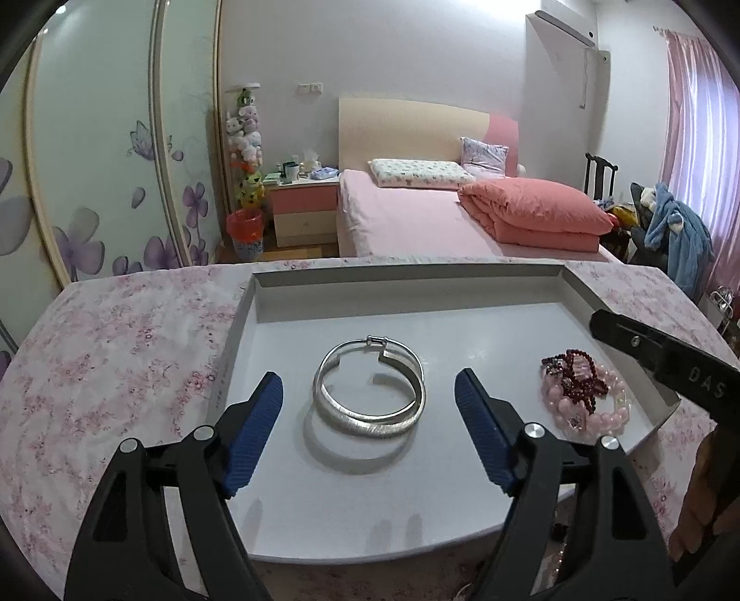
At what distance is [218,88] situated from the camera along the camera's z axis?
1404 mm

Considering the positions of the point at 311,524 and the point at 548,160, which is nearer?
the point at 311,524

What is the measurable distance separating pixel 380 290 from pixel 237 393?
147mm

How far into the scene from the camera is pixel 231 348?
0.559ft

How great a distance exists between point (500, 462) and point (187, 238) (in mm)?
1701

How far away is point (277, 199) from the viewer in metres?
1.741

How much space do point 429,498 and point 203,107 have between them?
6.988 ft

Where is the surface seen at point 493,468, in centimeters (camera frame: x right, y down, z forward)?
(3.7, 5.0, 6.9)

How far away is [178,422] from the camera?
14.8 centimetres

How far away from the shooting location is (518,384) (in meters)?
0.185

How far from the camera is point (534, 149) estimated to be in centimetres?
202.7

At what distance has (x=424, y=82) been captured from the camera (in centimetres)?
165.5

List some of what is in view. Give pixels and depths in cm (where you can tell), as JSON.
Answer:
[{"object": "wide silver metal cuff", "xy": [370, 411], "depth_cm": 16.9}, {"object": "pink floral tablecloth", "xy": [115, 370]}, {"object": "thin silver ring bangle", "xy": [370, 345]}, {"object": "shallow white tray", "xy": [407, 287], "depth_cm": 25.5}]

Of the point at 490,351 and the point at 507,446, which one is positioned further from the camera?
the point at 490,351

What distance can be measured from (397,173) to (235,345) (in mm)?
1674

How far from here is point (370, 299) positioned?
0.250 meters

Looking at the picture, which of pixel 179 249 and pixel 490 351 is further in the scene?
pixel 179 249

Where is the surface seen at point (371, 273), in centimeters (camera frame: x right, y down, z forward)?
(0.2, -2.3, 24.8)
